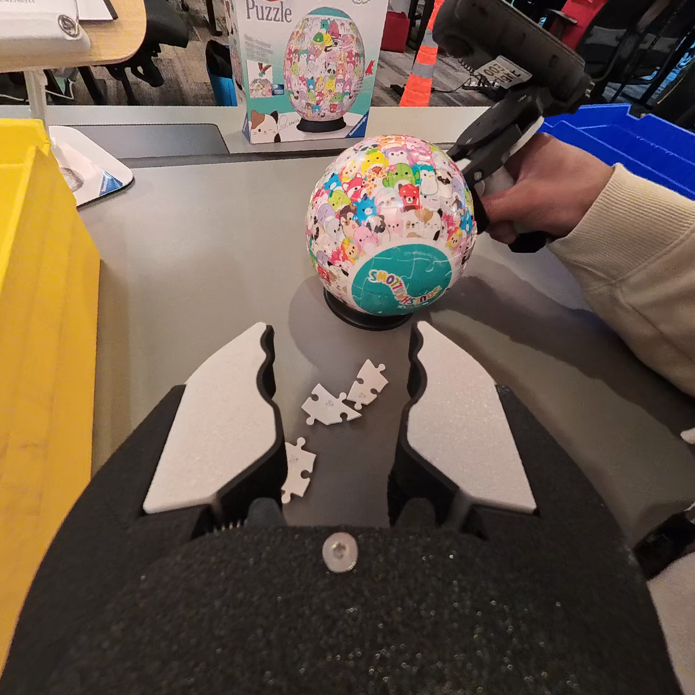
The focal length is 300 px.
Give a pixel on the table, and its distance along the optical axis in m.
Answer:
(206, 260), 0.286 m

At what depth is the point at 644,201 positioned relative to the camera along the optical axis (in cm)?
21.7

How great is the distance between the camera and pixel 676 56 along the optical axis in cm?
271.1

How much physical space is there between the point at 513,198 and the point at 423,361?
218 mm

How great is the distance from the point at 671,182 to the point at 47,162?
519mm

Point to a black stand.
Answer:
[368,318]

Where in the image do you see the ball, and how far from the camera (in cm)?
[390,222], 17.7 cm

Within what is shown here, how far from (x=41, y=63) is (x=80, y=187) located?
11.1 centimetres

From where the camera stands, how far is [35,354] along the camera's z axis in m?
0.139

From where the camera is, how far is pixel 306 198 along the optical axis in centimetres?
37.0

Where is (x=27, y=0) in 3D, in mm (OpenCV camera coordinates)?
(-226, -246, 207)

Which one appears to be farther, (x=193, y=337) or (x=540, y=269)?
(x=540, y=269)

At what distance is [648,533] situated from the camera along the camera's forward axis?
203mm

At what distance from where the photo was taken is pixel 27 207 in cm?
15.5

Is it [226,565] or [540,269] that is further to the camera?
[540,269]

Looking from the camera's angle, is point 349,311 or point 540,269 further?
point 540,269

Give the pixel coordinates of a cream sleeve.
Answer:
(642, 268)

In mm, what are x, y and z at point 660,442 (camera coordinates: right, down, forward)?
(257, 77, 246)

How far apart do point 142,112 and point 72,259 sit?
381 millimetres

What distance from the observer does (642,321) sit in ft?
0.844

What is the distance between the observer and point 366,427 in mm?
217
